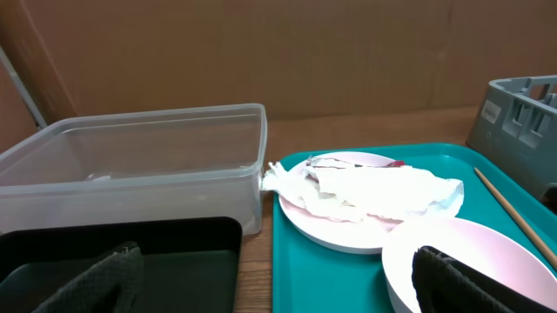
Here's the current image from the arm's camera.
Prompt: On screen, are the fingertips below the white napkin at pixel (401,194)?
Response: Yes.

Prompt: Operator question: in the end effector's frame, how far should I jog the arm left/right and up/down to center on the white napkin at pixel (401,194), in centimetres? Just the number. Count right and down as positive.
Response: [13.5, 10.1]

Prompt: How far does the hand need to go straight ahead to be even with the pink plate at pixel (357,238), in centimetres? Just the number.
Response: 15.9

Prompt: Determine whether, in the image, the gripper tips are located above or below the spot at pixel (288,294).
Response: Above.

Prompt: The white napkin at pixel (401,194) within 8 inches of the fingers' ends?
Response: No.

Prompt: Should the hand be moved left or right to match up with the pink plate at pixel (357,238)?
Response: right

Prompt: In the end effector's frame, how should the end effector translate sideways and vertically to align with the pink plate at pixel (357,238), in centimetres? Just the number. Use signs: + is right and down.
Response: [8.3, 13.6]

